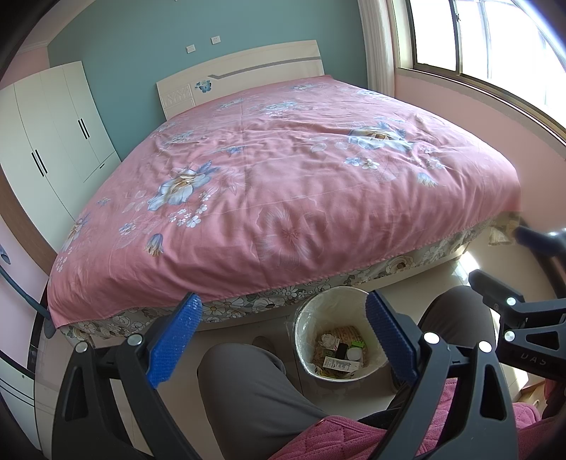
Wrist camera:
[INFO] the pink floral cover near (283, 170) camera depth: 0.501 meters
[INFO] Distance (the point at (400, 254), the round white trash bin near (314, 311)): 0.267 meters
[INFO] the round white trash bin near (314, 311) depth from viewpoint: 0.553 meters
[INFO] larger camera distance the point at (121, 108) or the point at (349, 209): the point at (121, 108)
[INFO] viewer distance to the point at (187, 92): 1.738 meters
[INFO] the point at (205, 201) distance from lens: 0.464 meters
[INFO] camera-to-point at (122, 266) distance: 0.378 meters
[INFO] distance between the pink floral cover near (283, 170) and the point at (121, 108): 2.598 meters
